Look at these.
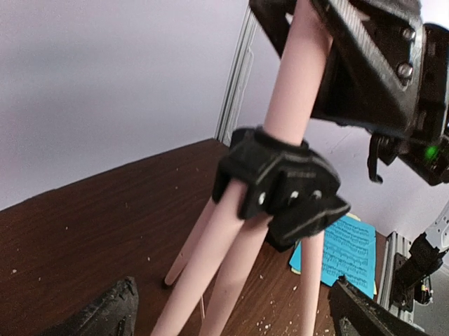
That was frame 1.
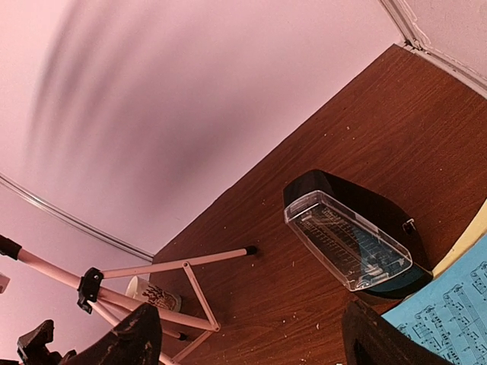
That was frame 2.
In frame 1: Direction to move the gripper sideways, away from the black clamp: left.
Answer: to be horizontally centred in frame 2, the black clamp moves right.
